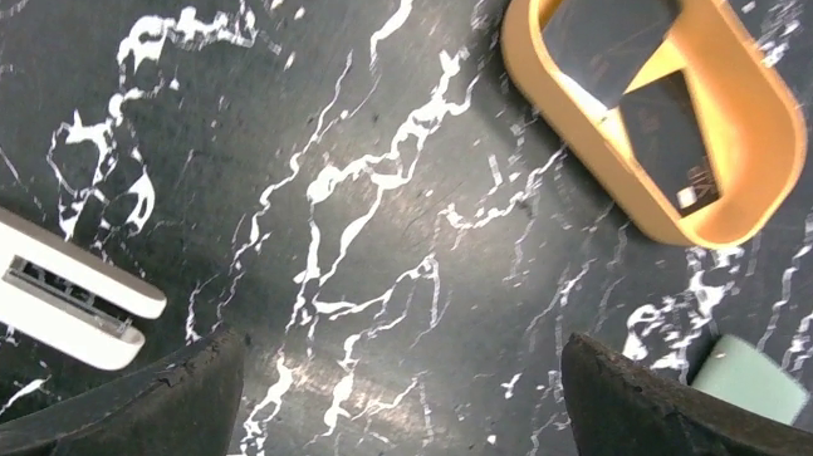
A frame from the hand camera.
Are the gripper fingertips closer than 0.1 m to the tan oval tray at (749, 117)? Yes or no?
no
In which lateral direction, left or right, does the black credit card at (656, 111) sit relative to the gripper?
right
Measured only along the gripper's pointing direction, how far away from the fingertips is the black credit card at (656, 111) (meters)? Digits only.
0.204
